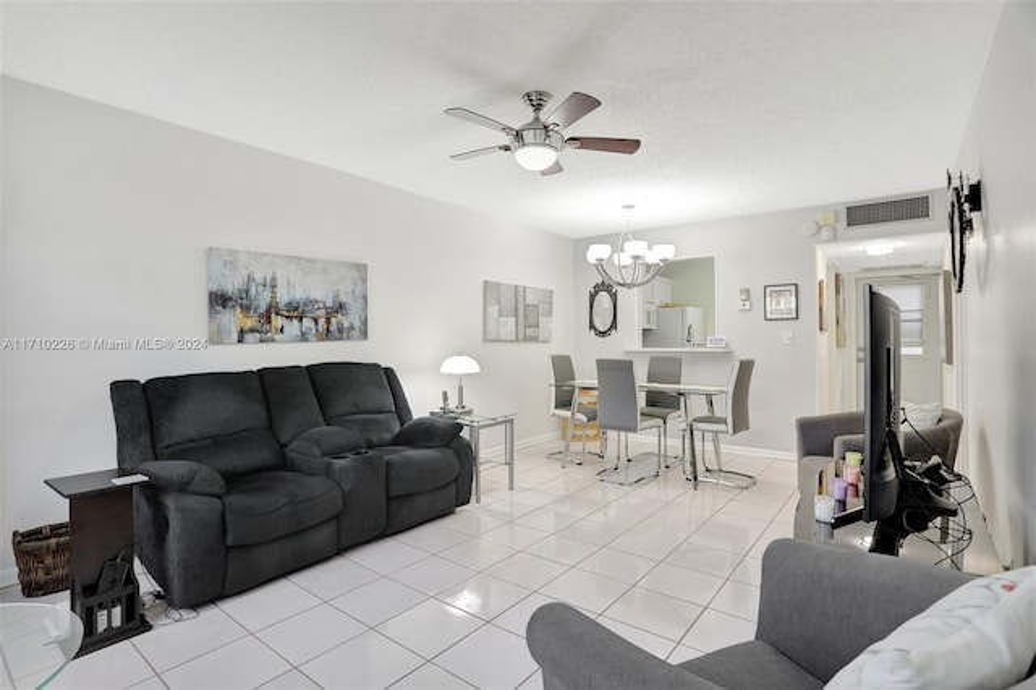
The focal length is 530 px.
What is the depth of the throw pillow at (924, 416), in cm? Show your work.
Edges: (901, 413), (942, 413)
Real size: about 22.9 cm
Size in the image = 942 - 901 = 41 px
Distance from the camera = focal length * real size / size in the image = 530 * 22.9 / 41 = 296.0 cm
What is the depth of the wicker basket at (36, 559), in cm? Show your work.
Edges: (40, 526), (39, 597)
Real size: about 34.6 cm
Size in the image = sqrt((40 - 39)^2 + (597 - 526)^2) = 71 px
Distance from the camera = focal length * real size / size in the image = 530 * 34.6 / 71 = 258.3 cm
